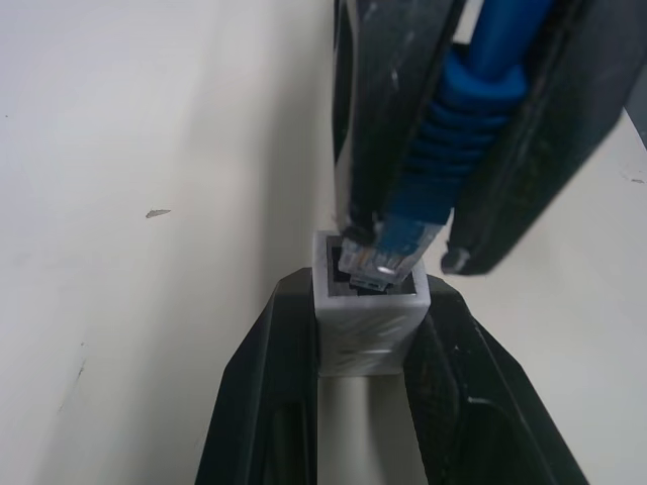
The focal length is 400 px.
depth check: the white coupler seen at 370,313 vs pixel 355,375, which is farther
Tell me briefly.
Pixel 355,375, I'd say.
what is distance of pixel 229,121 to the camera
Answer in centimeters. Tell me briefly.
Looks like 15.3 centimeters.
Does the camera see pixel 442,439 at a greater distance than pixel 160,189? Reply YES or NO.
NO
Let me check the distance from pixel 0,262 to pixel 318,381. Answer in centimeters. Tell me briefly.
I'd say 10.1 centimeters.
